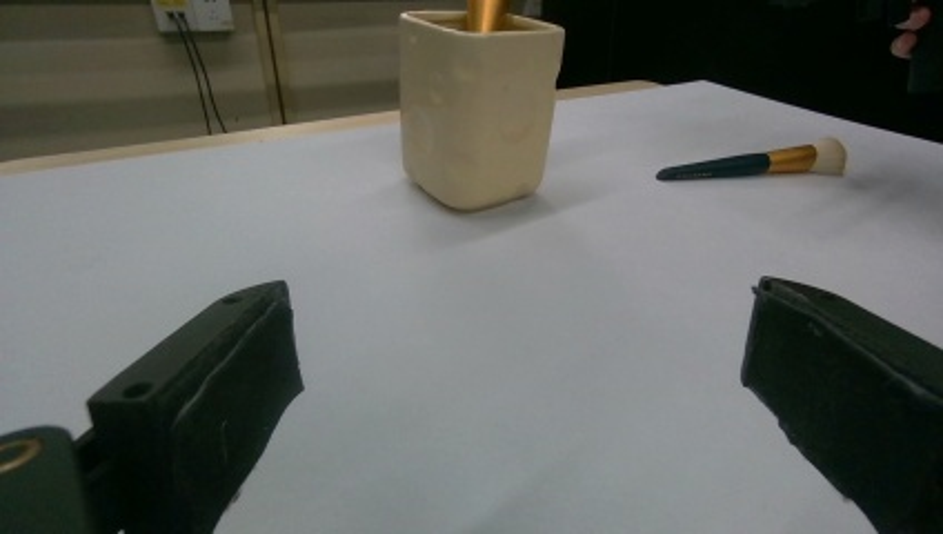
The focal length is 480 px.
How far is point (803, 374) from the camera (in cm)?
7.9
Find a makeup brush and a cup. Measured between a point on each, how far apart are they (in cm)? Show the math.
Makeup brush: pixel (817, 159), depth: about 40.0 cm
Cup: pixel (477, 76), depth: about 26.1 cm
Gap across the image: about 28.6 cm
Depth gap = 40.0 - 26.1 = 13.9 cm
Straight-line distance = sqrt(gap across the image^2 + depth gap^2) = sqrt(28.6^2 + 13.9^2) = 31.8 cm
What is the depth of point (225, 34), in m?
1.234
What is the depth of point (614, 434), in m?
0.179
